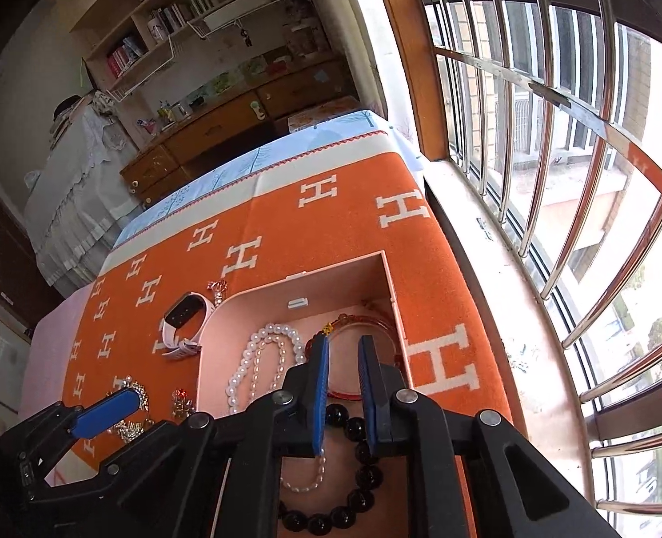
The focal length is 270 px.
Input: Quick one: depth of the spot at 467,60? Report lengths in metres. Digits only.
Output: 0.412
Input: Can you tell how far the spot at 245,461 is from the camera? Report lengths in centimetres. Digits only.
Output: 5.0
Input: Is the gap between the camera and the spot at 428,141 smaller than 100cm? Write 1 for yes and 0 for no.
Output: 1
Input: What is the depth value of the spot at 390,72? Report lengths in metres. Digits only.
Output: 0.493
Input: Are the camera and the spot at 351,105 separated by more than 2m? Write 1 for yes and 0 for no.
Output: 0
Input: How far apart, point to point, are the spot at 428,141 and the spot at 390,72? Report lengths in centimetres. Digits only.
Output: 35.2
